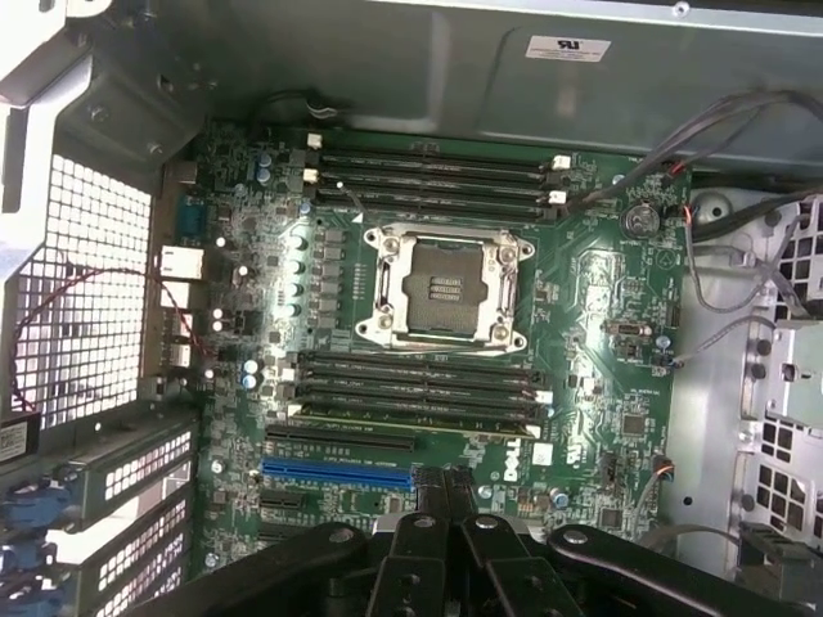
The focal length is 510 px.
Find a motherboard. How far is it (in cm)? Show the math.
Pixel: (409, 307)
Edges: (206, 346), (672, 377)
Span in the image = sqrt((672 - 206)**2 + (377 - 346)**2) = 467 px
Physical span ~ 28.9 cm
Depth = focal length * physical span / span in the image = 510 * 28.9 / 467 = 31.6 cm
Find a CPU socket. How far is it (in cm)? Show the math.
Pixel: (444, 279)
Edges: (375, 284), (515, 295)
Span in the image = sqrt((515 - 375)**2 + (295 - 284)**2) = 140 px
Physical span ~ 8.5 cm
Depth = focal length * physical span / span in the image = 510 * 8.5 / 140 = 31.0 cm
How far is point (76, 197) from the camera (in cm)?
21.6
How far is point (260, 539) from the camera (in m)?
0.311
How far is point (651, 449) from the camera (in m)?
0.312
